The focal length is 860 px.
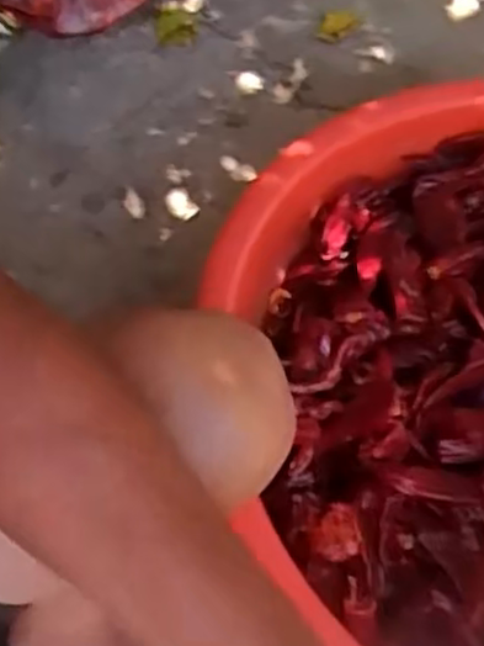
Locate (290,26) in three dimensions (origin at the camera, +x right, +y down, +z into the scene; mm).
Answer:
(65, -391, 1104)

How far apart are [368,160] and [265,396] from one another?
0.456m

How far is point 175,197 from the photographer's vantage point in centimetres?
99.2

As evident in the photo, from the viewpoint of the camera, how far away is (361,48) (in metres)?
1.080

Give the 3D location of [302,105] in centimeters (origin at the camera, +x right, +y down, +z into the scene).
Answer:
(7.7, -27.4, 107.0)

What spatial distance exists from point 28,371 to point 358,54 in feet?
2.852

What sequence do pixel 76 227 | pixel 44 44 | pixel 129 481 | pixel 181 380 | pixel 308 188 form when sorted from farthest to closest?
pixel 44 44, pixel 76 227, pixel 308 188, pixel 181 380, pixel 129 481

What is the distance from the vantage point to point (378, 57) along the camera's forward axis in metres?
1.075

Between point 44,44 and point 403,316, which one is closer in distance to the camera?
point 403,316

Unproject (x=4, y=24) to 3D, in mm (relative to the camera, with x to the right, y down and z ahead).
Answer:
(-319, -399, 1089)

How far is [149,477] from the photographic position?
310 millimetres

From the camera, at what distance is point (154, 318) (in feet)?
1.258

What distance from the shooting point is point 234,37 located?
3.607ft

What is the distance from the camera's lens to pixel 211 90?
41.72 inches

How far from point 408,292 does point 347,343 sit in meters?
0.067

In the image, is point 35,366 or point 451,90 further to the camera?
point 451,90

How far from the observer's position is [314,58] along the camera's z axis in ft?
3.555

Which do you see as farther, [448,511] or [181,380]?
[448,511]

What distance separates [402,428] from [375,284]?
0.127 metres

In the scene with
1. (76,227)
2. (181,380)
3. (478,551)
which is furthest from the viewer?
(76,227)

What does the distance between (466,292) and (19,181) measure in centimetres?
55.1

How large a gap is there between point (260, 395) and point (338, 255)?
399 mm

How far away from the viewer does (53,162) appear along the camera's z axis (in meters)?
1.013
